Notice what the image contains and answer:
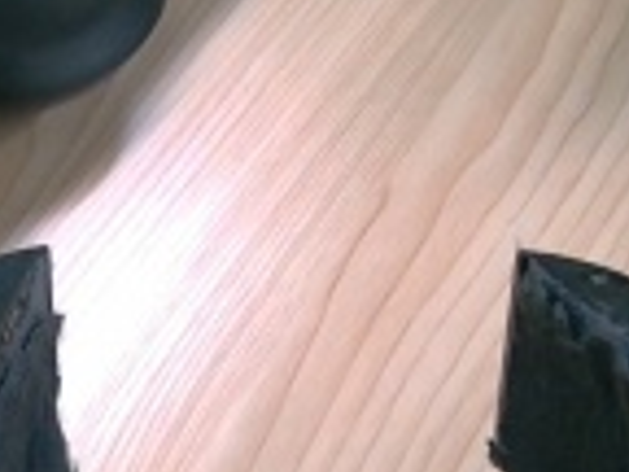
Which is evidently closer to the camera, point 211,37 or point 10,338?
point 10,338

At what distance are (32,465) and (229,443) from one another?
0.139 meters

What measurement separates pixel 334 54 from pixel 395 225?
0.206 feet

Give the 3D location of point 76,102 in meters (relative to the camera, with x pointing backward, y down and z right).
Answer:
(-0.265, -0.038, -0.068)

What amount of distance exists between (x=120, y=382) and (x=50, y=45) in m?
0.083

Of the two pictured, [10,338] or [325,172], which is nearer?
[10,338]

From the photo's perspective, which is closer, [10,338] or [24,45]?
[10,338]

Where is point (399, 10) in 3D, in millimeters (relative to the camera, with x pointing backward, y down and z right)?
(-324, -73, 26)

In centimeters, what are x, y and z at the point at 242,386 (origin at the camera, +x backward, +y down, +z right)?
(-23.5, 3.8, -1.8)

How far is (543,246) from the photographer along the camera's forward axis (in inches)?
11.37

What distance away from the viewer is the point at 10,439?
81 mm

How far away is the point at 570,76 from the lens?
1.085 ft

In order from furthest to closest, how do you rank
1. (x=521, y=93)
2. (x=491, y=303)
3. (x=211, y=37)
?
(x=521, y=93) → (x=211, y=37) → (x=491, y=303)

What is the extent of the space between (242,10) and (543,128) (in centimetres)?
10.2

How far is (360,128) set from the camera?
0.955ft

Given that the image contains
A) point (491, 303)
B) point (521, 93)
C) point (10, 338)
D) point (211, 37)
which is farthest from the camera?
point (521, 93)

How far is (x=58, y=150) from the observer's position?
0.837ft

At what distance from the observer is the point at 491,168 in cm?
29.8

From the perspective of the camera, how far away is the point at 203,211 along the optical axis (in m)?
0.259

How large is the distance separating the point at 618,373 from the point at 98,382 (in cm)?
16.0

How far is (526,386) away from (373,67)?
0.214 meters

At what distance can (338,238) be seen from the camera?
268 millimetres

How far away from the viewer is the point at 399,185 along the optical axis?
0.284 meters
